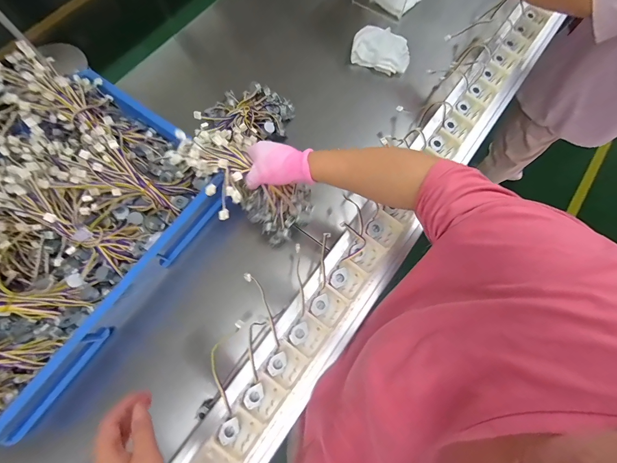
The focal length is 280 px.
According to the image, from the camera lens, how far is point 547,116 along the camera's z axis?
866mm

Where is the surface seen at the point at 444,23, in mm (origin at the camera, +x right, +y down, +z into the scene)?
(451, -689, 942)

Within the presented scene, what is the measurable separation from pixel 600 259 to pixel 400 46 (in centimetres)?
76.5

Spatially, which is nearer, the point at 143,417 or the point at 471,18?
the point at 143,417

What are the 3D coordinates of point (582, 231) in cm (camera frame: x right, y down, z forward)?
(20.8, 0.0, 21.5)

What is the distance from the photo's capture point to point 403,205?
40.5cm

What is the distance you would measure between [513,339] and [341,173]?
287 mm

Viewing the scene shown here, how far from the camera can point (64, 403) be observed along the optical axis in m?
0.53

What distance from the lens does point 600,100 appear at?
738mm

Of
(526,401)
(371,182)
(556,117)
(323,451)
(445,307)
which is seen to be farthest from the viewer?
(556,117)

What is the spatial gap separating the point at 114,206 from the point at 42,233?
0.390 feet

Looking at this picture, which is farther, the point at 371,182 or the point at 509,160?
the point at 509,160

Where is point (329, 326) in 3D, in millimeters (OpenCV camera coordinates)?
(30, 138, 412)

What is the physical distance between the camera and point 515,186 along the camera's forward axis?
1530mm

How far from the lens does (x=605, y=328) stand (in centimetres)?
16.6

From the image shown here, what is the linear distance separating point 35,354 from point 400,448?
0.56 m

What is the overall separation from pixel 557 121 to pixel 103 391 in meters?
1.37

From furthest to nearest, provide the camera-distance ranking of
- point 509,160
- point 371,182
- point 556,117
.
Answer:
point 509,160
point 556,117
point 371,182

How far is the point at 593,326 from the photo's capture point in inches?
6.65

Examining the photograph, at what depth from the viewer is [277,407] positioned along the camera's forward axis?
389 mm

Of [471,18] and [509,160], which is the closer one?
[471,18]

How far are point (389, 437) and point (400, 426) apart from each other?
0.045 feet

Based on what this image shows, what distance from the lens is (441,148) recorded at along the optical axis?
1.651 feet
